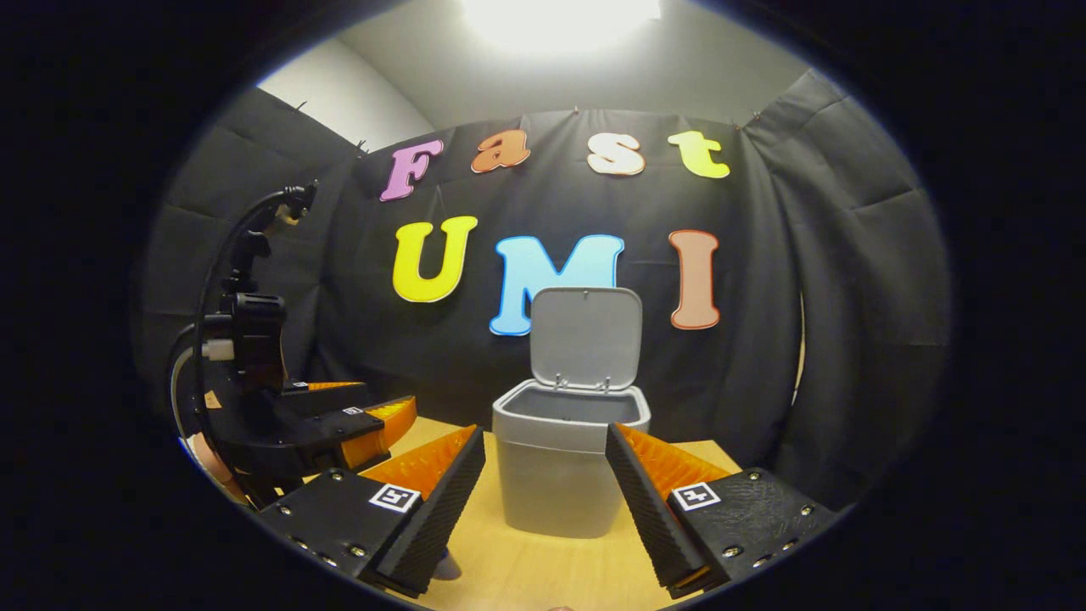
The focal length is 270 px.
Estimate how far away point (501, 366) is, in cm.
71.7
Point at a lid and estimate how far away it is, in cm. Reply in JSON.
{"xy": [586, 316], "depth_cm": 45.0}
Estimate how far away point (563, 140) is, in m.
0.753
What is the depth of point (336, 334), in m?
0.830
